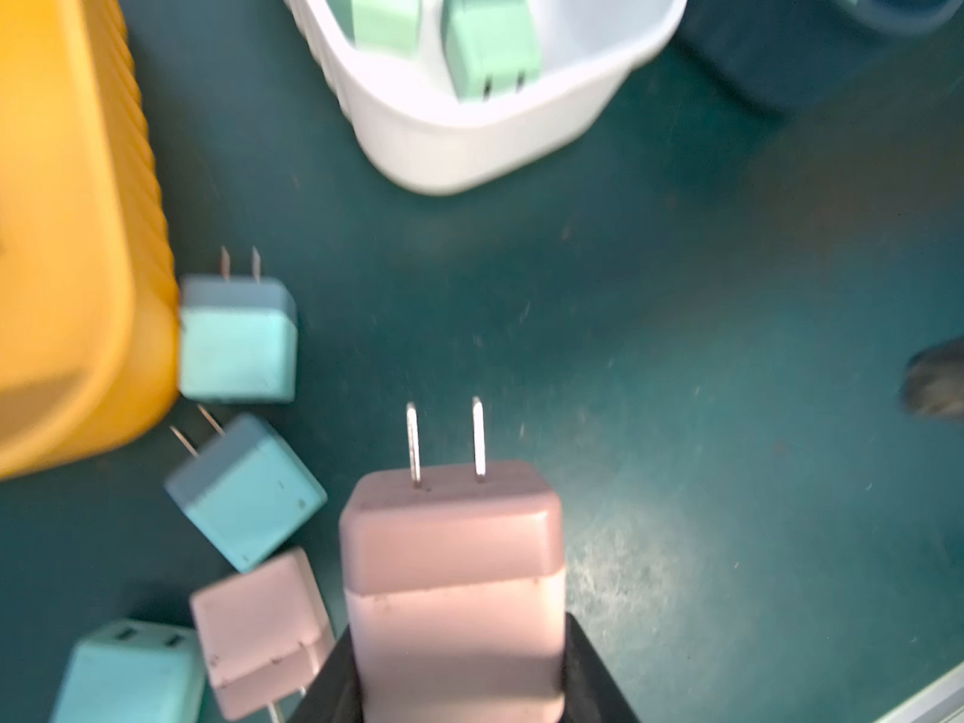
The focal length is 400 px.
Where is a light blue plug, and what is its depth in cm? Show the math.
Location: (235, 350)
Edges: (237, 401), (239, 278)
Size in pixels = √((239 - 237)² + (401 - 278)²) = 123 px
True size ≈ 4.8 cm
Depth = focal length × true size / size in pixels = 400 × 4.8 / 123 = 15.6 cm
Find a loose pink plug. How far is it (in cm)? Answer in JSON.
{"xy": [257, 632], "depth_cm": 15.3}
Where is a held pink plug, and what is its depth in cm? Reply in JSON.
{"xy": [452, 564], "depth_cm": 7.0}
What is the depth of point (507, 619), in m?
0.07
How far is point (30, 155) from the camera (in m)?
0.18
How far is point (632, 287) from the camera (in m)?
0.22
